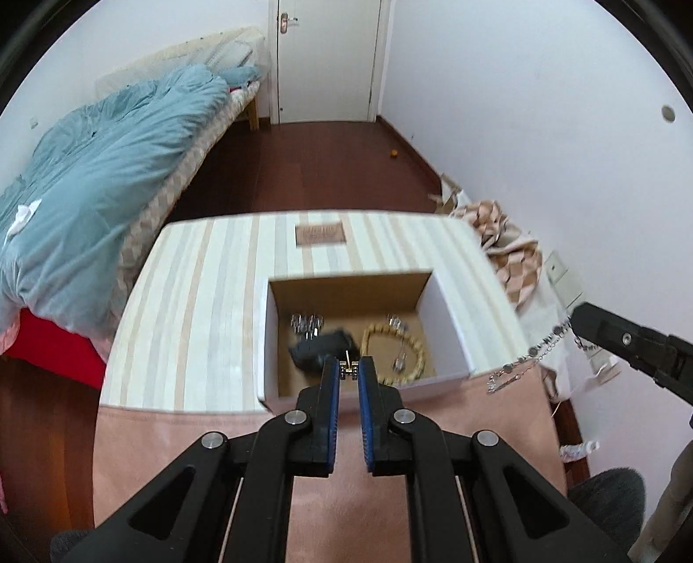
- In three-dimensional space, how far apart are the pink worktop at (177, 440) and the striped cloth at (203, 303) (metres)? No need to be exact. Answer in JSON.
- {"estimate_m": 0.17}
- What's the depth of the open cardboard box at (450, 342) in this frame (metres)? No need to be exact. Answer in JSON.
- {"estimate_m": 0.24}
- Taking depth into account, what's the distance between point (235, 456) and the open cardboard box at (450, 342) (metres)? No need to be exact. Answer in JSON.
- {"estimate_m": 0.23}
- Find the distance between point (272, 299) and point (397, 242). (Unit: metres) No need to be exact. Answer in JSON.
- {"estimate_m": 0.22}
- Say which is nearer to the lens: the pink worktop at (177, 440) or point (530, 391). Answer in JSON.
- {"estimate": "pink worktop at (177, 440)"}
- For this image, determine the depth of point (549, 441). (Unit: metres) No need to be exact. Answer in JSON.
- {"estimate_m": 0.22}
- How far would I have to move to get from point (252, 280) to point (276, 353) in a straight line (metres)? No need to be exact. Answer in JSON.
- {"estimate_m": 0.12}
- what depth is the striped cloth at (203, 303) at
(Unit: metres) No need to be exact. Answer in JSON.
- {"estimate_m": 0.31}
